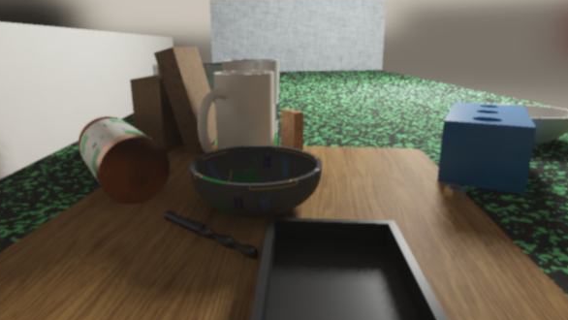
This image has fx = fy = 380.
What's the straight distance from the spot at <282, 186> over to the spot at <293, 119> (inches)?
7 in
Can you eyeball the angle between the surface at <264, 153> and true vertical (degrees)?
6°
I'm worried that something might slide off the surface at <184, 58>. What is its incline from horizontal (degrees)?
75°
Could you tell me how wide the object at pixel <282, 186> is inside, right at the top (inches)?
4 in
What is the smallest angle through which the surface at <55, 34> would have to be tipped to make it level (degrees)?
90°
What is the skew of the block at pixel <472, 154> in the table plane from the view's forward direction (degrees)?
27°
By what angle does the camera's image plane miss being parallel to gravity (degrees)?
17°
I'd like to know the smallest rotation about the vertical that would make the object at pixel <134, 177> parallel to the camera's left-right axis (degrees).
54°
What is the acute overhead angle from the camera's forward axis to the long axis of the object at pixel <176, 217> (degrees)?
53°
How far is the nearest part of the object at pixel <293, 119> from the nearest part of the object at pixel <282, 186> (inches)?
3 in
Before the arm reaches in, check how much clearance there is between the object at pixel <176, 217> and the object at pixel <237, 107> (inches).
3 in
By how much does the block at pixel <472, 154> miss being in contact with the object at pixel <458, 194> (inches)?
1 in
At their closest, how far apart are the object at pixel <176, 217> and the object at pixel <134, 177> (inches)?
2 in
